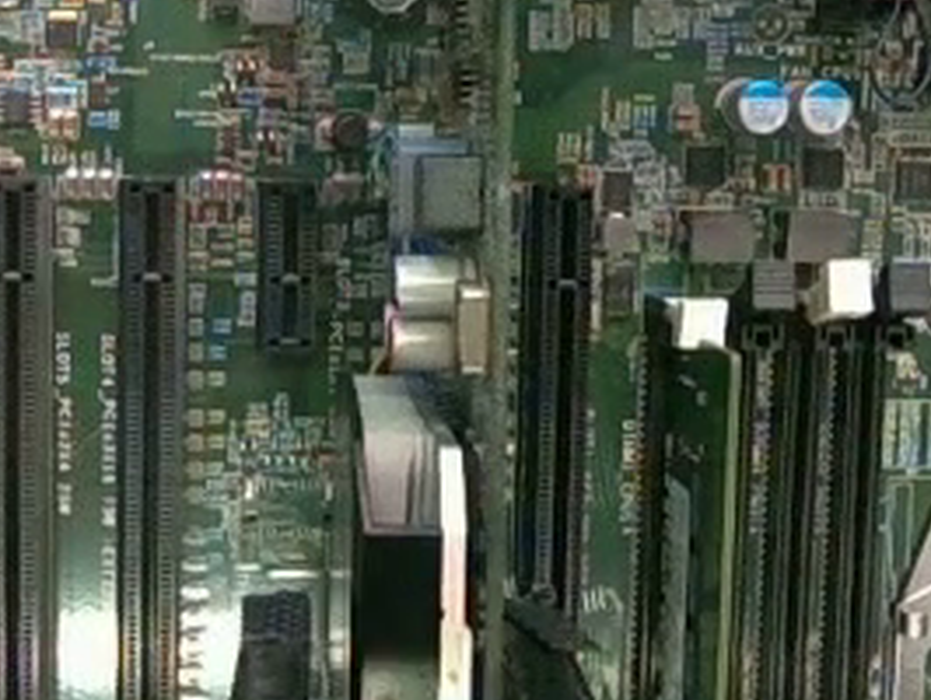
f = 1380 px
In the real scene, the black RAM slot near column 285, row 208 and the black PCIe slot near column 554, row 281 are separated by 1.7 in, point to point.
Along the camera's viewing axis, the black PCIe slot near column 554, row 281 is 8.3 in out.
